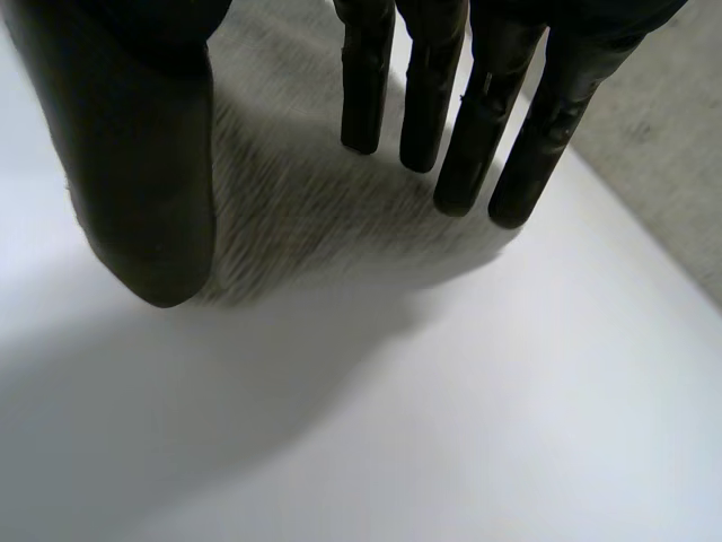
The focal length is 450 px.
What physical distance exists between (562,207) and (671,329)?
161mm

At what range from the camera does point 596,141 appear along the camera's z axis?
23.09 inches

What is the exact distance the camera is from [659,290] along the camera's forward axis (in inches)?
18.74

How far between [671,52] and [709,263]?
256 mm

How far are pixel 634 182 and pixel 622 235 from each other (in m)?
0.11

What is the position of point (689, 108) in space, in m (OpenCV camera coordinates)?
(0.392, -0.186, 0.518)

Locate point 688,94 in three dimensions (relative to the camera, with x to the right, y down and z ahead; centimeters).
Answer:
(38.9, -20.3, 51.6)

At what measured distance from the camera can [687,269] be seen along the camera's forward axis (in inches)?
21.82

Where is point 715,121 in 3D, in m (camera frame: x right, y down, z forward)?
(0.412, -0.168, 0.506)

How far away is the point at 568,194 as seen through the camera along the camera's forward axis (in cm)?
49.4

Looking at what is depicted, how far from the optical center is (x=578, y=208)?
486 millimetres

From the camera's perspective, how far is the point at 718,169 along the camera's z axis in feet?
1.69

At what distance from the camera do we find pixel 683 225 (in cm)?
54.7

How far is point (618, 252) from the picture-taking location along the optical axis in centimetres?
47.6

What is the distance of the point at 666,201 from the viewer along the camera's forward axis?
0.55m
